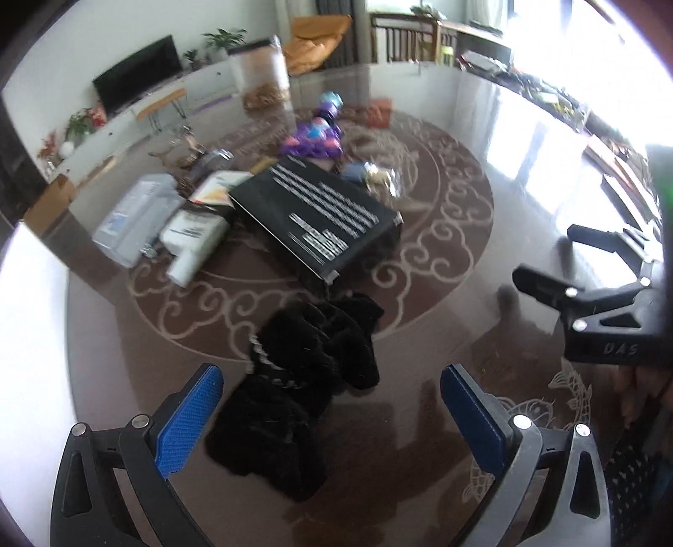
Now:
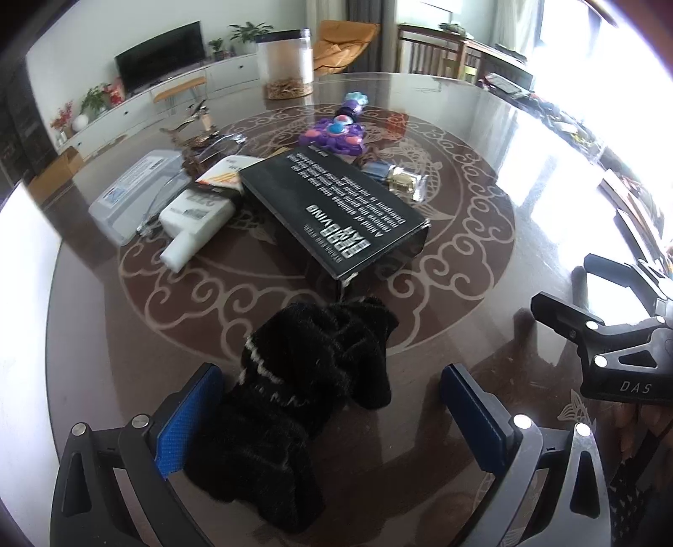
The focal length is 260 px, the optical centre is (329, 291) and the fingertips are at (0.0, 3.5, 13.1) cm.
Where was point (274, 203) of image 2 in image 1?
[261, 216]
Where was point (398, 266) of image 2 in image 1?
[380, 258]
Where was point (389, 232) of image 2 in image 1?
[366, 232]
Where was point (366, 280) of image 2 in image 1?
[351, 275]
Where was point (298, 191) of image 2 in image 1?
[281, 202]
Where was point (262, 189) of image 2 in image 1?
[249, 204]
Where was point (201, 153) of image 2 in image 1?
[191, 172]
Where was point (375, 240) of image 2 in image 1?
[353, 241]
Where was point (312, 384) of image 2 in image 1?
[303, 368]
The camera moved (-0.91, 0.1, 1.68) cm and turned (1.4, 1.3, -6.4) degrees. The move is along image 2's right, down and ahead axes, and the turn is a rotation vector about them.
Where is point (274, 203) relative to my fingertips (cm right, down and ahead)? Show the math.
Same point in image 1: (261, 216)
Lens distortion: small
Without the rotation = (261, 216) rotated by (-1.4, -1.3, 6.4) degrees = (264, 215)
Disparity in y = 215 - 203 = 12 px
Pixels from centre = 215 - 291 = -76 px
Depth = (focal length * move down - pixels from centre * move ahead) / disparity = (260 * 0.1 - (-76) * 1.68) / 12 = (26 - (-127.68)) / 12 = 153.68 / 12 = 12.8 cm
Right of the camera ~ -2.9 cm
Down from the camera ~ -4.6 cm
From the fingertips = (right, down, depth) - fingertips = (-2.9, -4.6, 12.8) - (0.0, 3.5, 13.1) = (-2.9, -8.1, -0.3) cm
Between the fingers? no
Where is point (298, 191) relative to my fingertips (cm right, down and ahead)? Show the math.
Same point in image 1: (281, 202)
Lens distortion: small
Without the rotation = (281, 202) rotated by (-1.4, -1.3, 6.4) degrees = (285, 204)
Disparity in x = 285 - 298 = -13 px
Pixels from centre = 285 - 329 = -44 px
Depth = (focal length * move right - pixels from centre * move ahead) / disparity = (260 * (-0.91) - (-44) * 1.68) / (-13) = (-236.6 - (-73.92)) / (-13) = -162.68 / (-13) = 12.5 cm
Right of the camera ~ -1.6 cm
Down from the camera ~ -5.1 cm
From the fingertips = (right, down, depth) - fingertips = (-1.6, -5.1, 12.5) - (0.0, 3.5, 13.1) = (-1.6, -8.6, -0.6) cm
Between the fingers? no
